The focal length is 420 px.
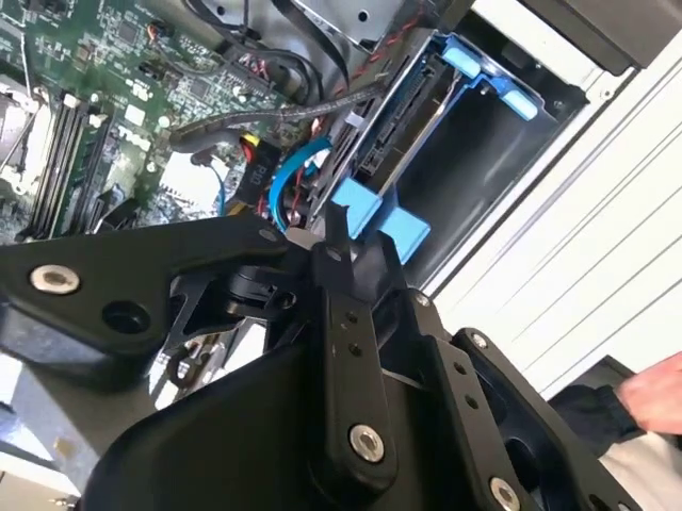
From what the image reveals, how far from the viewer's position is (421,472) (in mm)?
76

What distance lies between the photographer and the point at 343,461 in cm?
6.3

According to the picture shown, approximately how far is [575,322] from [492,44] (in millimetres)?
343

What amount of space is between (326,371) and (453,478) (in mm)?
29

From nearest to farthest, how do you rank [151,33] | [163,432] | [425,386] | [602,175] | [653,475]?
1. [163,432]
2. [425,386]
3. [151,33]
4. [602,175]
5. [653,475]

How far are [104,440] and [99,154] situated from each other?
13.50 inches

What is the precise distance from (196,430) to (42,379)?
25 millimetres

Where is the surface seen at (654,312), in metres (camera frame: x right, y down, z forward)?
(0.312, 0.058, 0.413)

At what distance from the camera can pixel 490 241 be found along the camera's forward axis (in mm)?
387

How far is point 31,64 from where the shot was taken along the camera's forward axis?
0.315m

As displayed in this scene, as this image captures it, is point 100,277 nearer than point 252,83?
Yes

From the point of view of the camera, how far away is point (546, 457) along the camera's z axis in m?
0.091

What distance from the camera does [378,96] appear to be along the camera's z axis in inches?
8.34

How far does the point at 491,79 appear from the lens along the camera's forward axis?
194mm

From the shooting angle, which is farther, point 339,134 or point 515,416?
point 339,134

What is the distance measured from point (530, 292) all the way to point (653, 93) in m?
0.191

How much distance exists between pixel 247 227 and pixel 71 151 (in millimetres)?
297

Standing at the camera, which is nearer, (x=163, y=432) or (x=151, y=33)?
(x=163, y=432)

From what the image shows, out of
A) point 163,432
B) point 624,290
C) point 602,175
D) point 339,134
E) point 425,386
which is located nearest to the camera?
point 163,432

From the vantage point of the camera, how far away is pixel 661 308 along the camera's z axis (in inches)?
16.13

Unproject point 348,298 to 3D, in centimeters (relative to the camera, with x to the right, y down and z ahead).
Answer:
(0.2, 1.1, 10.2)

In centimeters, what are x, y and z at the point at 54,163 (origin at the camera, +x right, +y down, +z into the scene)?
(-23.1, -7.3, 33.9)

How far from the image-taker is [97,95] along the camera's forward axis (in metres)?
0.319
